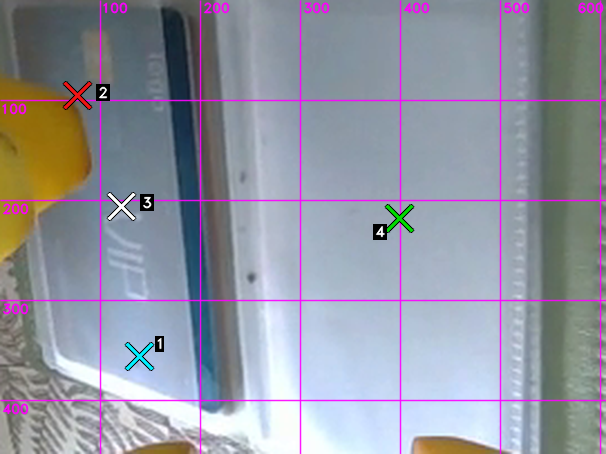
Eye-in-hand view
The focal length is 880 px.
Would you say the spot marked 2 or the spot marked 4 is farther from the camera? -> the spot marked 2
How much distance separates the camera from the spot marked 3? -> 18.9 centimeters
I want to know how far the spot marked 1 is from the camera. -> 20.0 centimeters
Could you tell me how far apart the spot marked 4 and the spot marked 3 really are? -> 7.1 centimeters
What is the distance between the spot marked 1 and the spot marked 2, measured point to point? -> 6.0 centimeters
